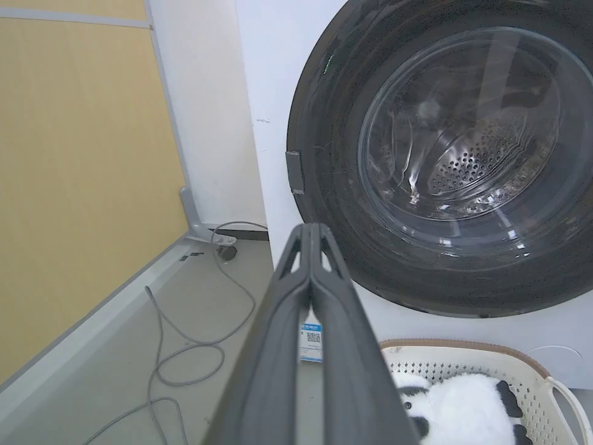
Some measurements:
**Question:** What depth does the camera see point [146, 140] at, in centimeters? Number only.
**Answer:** 97.6

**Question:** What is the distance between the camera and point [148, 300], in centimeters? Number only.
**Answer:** 101.0

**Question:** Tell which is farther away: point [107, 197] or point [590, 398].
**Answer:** point [107, 197]

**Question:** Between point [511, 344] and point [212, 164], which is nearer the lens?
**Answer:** point [511, 344]

